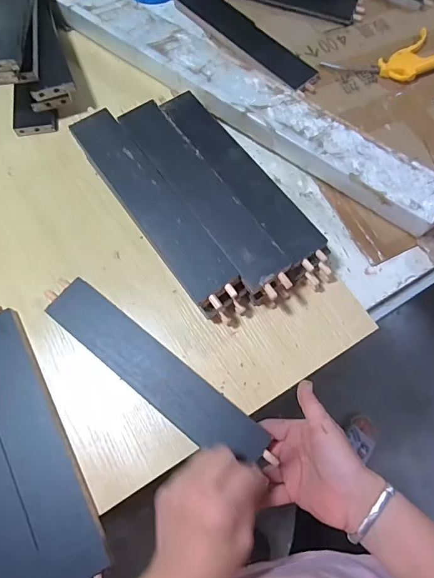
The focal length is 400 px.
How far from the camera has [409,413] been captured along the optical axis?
1.256 m

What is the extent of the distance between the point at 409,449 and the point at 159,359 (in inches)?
43.35

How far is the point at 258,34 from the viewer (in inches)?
25.36

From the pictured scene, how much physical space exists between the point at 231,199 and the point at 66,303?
0.744ft

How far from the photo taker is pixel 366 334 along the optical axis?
469mm

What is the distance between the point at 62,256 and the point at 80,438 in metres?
0.219

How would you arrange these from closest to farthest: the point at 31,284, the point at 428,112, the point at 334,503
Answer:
1. the point at 334,503
2. the point at 31,284
3. the point at 428,112

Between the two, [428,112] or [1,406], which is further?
[428,112]

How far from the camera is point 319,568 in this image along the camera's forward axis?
39.3 centimetres

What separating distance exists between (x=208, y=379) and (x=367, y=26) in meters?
0.639

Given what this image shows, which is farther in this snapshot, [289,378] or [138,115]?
[138,115]

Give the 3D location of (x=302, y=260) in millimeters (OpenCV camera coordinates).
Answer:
(98, -33, 454)

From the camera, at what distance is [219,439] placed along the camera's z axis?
0.416 metres

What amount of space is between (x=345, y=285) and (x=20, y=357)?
0.391 metres

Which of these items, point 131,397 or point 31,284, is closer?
point 131,397

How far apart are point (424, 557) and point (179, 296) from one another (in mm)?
337

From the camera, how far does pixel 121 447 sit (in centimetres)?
42.9

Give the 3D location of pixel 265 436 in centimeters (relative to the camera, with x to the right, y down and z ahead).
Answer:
(5.1, 15.2, 41.6)

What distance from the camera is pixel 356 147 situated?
20.56 inches

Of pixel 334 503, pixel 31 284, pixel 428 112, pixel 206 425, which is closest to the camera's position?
pixel 334 503

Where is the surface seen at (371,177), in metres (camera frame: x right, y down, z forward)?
(0.200, -0.144, 0.506)

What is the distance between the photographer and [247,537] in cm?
34.5

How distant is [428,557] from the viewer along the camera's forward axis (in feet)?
1.048
